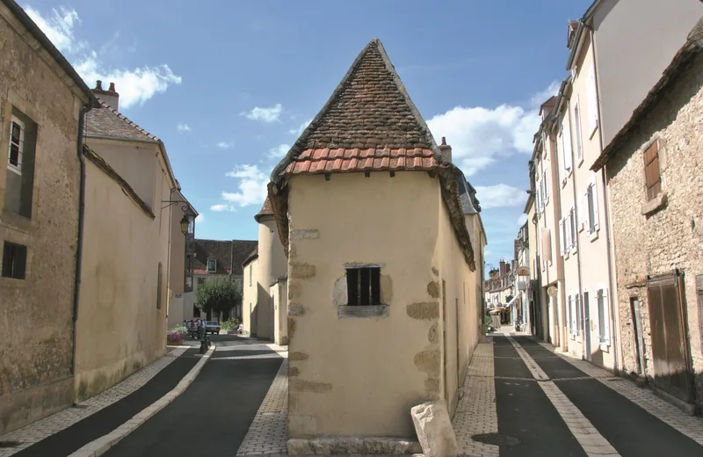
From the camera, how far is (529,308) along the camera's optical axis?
1406 inches

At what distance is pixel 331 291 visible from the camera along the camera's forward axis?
695 cm

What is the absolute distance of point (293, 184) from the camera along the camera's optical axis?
716cm

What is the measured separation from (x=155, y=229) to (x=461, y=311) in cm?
1044

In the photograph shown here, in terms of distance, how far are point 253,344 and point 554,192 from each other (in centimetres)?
1656

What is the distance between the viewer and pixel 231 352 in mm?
23203

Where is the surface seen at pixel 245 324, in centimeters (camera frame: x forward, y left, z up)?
(4344, 794, -722)

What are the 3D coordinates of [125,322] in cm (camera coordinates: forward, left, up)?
(1461, 571, -238)

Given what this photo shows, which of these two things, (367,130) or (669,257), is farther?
(669,257)

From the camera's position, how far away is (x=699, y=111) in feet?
27.3

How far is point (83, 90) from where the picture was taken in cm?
1053

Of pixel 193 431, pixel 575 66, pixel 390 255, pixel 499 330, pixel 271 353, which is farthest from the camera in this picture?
pixel 499 330

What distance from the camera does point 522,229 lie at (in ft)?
131

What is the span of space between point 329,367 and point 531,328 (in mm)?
31342

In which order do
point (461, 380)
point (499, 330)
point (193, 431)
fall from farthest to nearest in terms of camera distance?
1. point (499, 330)
2. point (461, 380)
3. point (193, 431)

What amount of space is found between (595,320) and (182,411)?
1106 cm

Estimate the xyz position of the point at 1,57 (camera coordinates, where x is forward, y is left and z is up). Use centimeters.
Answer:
(791, 478, 233)

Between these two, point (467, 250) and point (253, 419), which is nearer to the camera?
point (253, 419)

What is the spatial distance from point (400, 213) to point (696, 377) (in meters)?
5.54

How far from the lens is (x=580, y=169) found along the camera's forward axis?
663 inches

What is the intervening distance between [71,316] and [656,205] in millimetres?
10353

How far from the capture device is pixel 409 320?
680 centimetres
